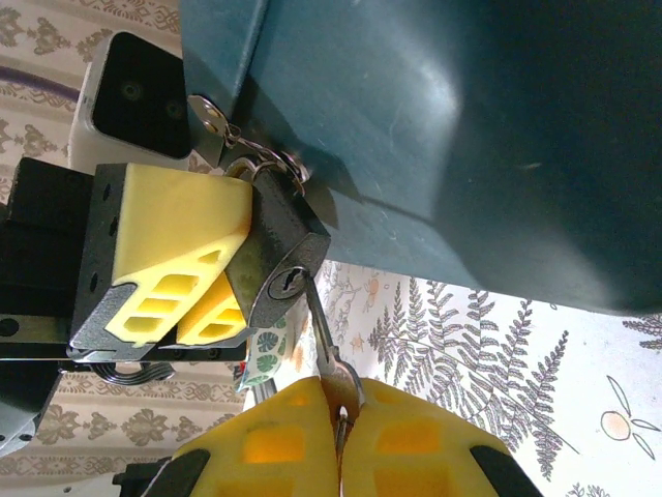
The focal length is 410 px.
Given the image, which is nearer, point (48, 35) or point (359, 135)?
point (359, 135)

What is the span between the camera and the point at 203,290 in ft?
0.382

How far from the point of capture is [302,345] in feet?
1.419

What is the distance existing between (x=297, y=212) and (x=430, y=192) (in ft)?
0.132

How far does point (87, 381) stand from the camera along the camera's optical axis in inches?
24.53

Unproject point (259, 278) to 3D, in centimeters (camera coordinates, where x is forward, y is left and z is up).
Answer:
(9.9, 1.8, -0.7)

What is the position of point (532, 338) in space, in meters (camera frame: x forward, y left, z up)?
(0.150, -0.074, -0.033)

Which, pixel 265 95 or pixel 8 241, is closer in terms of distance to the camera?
pixel 265 95

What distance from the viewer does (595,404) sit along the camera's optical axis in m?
0.123

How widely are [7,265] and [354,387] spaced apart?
0.405ft

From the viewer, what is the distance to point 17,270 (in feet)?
0.433

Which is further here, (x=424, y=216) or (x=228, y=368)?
(x=228, y=368)

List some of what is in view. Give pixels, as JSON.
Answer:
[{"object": "key", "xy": [319, 329]}]

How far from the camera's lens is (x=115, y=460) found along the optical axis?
657 mm

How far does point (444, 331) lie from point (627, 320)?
9.1 cm

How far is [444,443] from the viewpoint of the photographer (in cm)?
6.3

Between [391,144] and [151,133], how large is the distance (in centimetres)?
14.1

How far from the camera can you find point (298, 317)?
1.516ft
